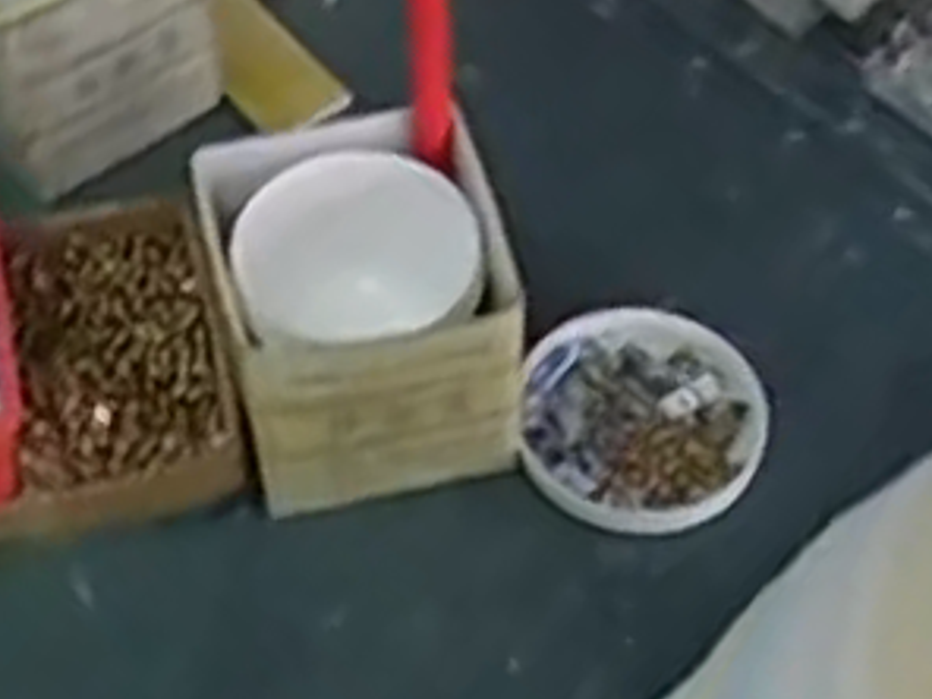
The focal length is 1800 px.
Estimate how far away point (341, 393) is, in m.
0.661
